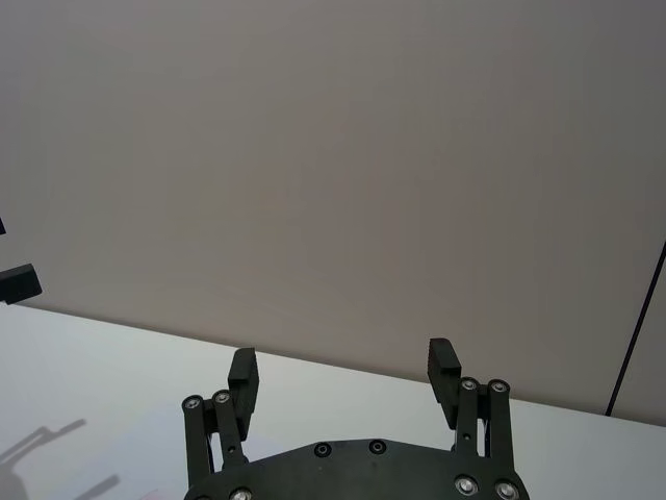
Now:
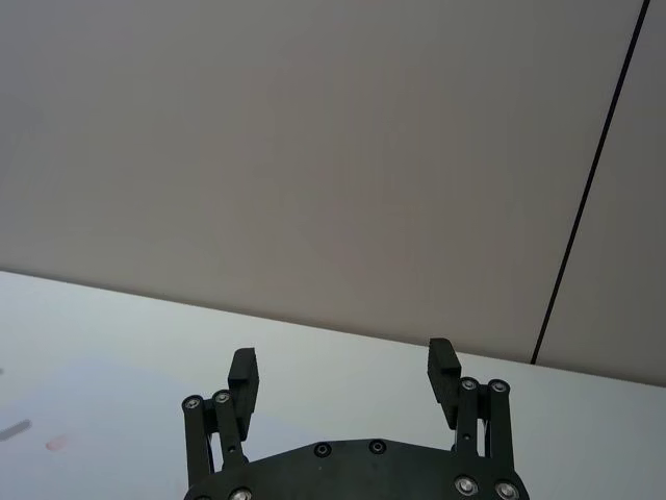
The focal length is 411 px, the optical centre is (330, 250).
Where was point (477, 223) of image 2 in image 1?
[550, 274]
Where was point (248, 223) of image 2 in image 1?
[313, 272]
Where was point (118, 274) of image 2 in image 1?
[180, 319]
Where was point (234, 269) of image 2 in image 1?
[297, 316]
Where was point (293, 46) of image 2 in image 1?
[367, 107]
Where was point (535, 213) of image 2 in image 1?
[612, 265]
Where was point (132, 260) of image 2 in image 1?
[195, 306]
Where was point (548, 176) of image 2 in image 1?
[627, 229]
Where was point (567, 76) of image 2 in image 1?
[649, 133]
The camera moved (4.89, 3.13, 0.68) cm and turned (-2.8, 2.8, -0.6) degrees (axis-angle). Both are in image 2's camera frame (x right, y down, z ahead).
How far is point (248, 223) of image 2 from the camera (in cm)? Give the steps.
Same point in image 1: (313, 272)
Lens distortion: small
Corrected for the turn = (313, 272) rotated by (2.8, -2.8, 0.6) degrees = (293, 252)
Disparity in x = 293 - 248 = 45 px
Pixels from centre = 293 - 330 = -37 px
Depth = (focal length * move right - pixels from centre * move ahead) / disparity = (411 * 4.89 - (-37) * 0.68) / 45 = (2009.79 - (-25.16)) / 45 = 2034.95 / 45 = 45.2 cm
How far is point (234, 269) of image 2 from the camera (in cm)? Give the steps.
Same point in image 1: (297, 316)
Lens distortion: small
Corrected for the turn = (297, 316) rotated by (2.8, -2.8, 0.6) degrees = (276, 295)
Disparity in x = 276 - 234 = 42 px
Pixels from centre = 276 - 330 = -54 px
Depth = (focal length * move right - pixels from centre * move ahead) / disparity = (411 * 4.89 - (-54) * 0.68) / 42 = (2009.79 - (-36.72)) / 42 = 2046.51 / 42 = 48.7 cm
